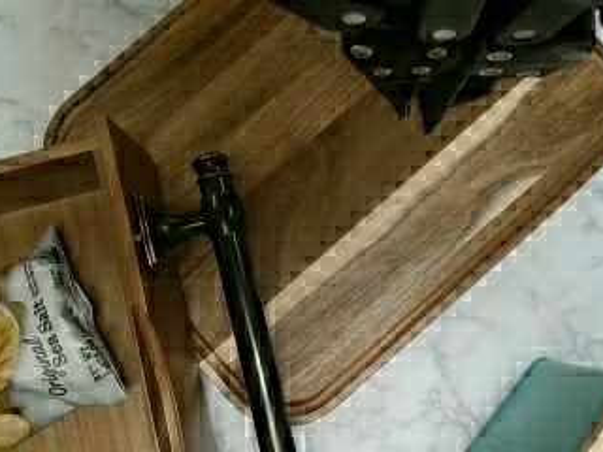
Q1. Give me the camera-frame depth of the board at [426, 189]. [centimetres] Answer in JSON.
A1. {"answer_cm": 44.5}

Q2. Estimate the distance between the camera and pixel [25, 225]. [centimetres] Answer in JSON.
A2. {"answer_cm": 43.7}

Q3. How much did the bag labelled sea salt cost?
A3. I can't tell from the photo what the bag cost.

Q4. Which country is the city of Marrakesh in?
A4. Marrakesh is in Morocco.

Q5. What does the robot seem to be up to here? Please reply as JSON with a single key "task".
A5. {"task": "possibly reaching toward the dark handle or the wooden box it is attached to, though the exact goal isn't clear"}

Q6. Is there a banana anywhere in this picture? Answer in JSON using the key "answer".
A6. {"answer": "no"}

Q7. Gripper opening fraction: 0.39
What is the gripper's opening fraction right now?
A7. It reads 0.39.

